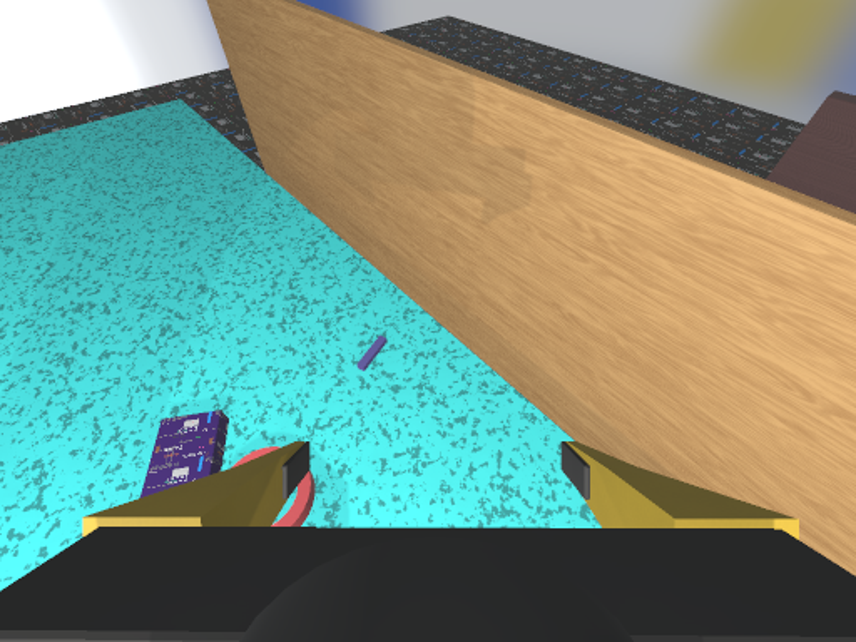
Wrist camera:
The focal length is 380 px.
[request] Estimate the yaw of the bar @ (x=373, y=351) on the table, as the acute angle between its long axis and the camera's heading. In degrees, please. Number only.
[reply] 28
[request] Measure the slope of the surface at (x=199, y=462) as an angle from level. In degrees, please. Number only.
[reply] 0
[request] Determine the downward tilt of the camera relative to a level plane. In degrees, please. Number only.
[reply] 51
